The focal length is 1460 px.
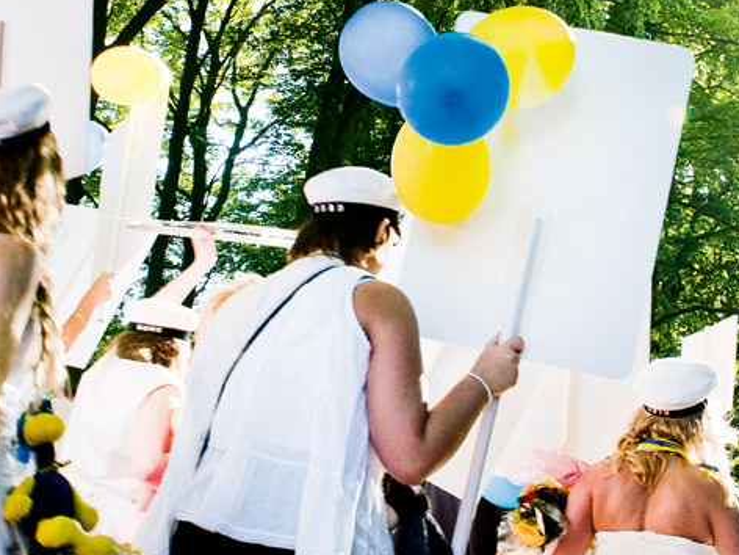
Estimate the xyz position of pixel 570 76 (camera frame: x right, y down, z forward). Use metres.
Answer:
(0.68, -0.68, 4.89)

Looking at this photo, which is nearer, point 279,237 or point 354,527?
point 354,527

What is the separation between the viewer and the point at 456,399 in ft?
11.9

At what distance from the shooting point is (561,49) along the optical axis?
4.87 meters

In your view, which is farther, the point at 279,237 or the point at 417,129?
the point at 279,237

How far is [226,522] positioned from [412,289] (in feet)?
5.23

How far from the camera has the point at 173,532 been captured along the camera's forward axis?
346 centimetres

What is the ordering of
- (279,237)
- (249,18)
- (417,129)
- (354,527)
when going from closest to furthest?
(354,527) → (417,129) → (279,237) → (249,18)

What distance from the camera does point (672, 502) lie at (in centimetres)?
553

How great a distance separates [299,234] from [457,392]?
2.15ft

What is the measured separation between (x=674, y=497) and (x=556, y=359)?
117cm

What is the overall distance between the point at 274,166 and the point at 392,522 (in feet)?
69.6

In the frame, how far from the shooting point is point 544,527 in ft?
18.6

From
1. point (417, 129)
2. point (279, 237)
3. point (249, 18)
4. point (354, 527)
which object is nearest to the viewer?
point (354, 527)

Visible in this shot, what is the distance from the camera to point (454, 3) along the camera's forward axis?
19.2 metres

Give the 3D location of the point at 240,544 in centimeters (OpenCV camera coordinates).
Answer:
(-29, 60, 335)

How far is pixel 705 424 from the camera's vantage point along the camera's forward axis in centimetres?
572

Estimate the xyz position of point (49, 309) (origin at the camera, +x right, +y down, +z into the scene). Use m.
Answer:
(-0.77, 0.08, 3.53)

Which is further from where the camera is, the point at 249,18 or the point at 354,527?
the point at 249,18

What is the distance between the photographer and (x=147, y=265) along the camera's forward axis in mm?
20696

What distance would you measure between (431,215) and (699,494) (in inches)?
63.6

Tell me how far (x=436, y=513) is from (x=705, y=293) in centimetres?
1866

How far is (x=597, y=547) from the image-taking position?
18.5 feet
